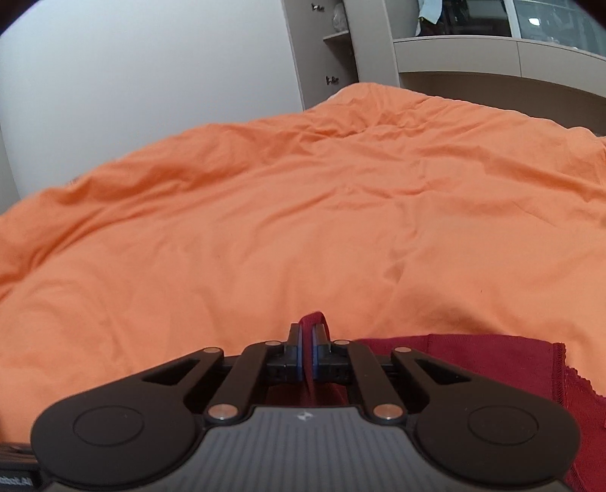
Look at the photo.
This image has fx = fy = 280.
**Question:** I need to know if the spot at (x=228, y=26) is closer than 70 cm to the camera. (yes/no)
**Answer:** no

**Question:** Looking at this photo, what's the depth of the garment @ (x=473, y=359)? Use a full sentence.
**Answer:** The z-distance from the camera to the garment @ (x=473, y=359) is 15.0 cm.

**Question:** is the camera less than 42 cm away from the white wall @ (x=151, y=69)
(yes/no)
**Answer:** no

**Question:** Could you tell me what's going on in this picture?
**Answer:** A black and grey gripper is at the edge of a rumpled orange cover, with some dark red fabric bunched up between its fingers. Behind the cover are a plain pale surface and some light-coloured cupboards and shelving.

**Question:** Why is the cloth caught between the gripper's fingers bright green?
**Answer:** It isn't green; it's dark red.

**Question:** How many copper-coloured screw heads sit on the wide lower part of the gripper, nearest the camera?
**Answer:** There are two of them.

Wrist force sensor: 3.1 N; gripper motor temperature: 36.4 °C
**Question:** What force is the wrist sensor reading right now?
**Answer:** The wrist force sensor reads 3.1 N.

**Question:** I'd like to know which is nearer the camera: the spot at (x=516, y=145) or the spot at (x=194, y=47). Use a full sentence.
**Answer:** In this photo, of the spot at (x=516, y=145) and the spot at (x=194, y=47), the one closer to the camera is the spot at (x=516, y=145).

